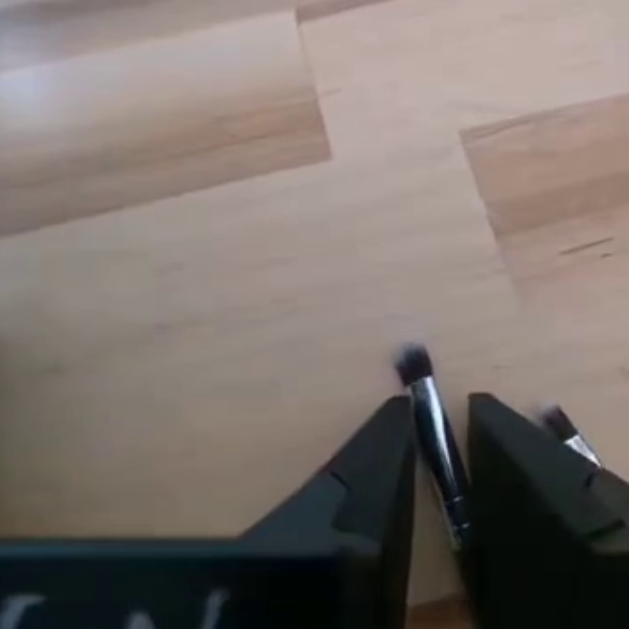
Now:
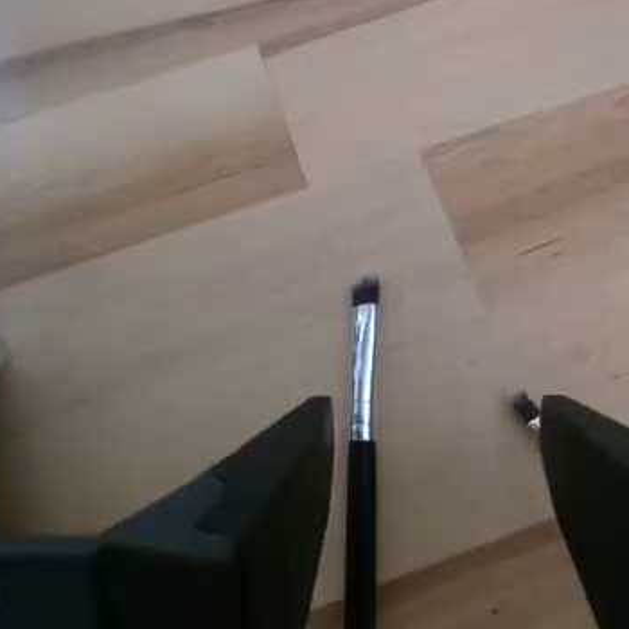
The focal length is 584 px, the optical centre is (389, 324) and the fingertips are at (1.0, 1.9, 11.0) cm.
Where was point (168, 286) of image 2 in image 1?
[173, 250]
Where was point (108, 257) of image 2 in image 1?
[106, 216]
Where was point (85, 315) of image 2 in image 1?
[74, 275]
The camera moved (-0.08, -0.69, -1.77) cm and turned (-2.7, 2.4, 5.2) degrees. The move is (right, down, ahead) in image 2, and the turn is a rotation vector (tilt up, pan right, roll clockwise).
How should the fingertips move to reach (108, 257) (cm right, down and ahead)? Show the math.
Same point in image 1: (106, 216)
Lens distortion: small
Corrected for the turn = (106, 216) rotated by (2.7, -2.4, -5.2) degrees = (62, 213)
Parallax in x = 62 - 108 = -46 px
Pixels from centre = 62 - 389 = -327 px
Depth = (focal length * move right - pixels from centre * move ahead) / parallax = (584 * (-0.08) - (-327) * (-1.77)) / (-46) = (-46.72 - 578.79) / (-46) = -625.51 / (-46) = 13.6 cm
Right of the camera = (x - centre x) * depth / focal length = (108 - 389) * 13.6 / 584 = -6.5 cm
Down from the camera = (y - centre y) * depth / focal length = (257 - 324) * 13.6 / 584 = -1.6 cm
Offset = (right, down, depth) - fingertips = (-6.5, -1.6, 13.6) - (1.0, 1.9, 11.0) = (-7.5, -3.5, 2.6) cm
Between the fingers? no
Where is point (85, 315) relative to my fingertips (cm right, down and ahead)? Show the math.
Same point in image 1: (74, 275)
Lens distortion: small
Corrected for the turn = (74, 275) rotated by (2.7, -2.4, -5.2) degrees = (36, 276)
Parallax in x = 36 - 85 = -49 px
Pixels from centre = 36 - 389 = -353 px
Depth = (focal length * move right - pixels from centre * move ahead) / parallax = (584 * (-0.08) - (-353) * (-1.77)) / (-49) = (-46.72 - 624.81) / (-49) = -671.53 / (-49) = 13.7 cm
Right of the camera = (x - centre x) * depth / focal length = (85 - 389) * 13.7 / 584 = -7.1 cm
Down from the camera = (y - centre y) * depth / focal length = (315 - 324) * 13.7 / 584 = -0.2 cm
Offset = (right, down, depth) - fingertips = (-7.1, -0.2, 13.7) - (1.0, 1.9, 11.0) = (-8.1, -2.1, 2.7) cm
Between the fingers? no
